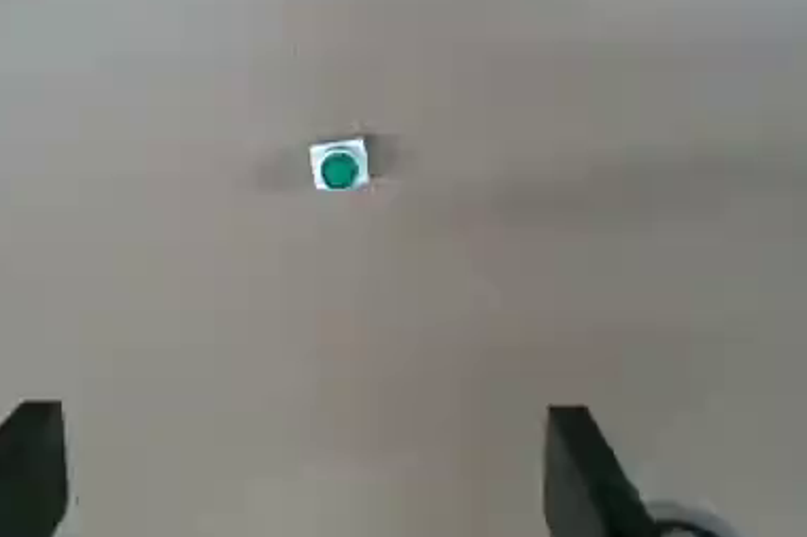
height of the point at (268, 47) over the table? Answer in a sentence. Measured up from the table, the point at (268, 47) is at 0.0 centimetres.
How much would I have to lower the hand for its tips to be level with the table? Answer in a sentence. The tool tip's height over the table is 45.0 centimetres.
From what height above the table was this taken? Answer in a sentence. The camera is 59.7 centimetres above the table.
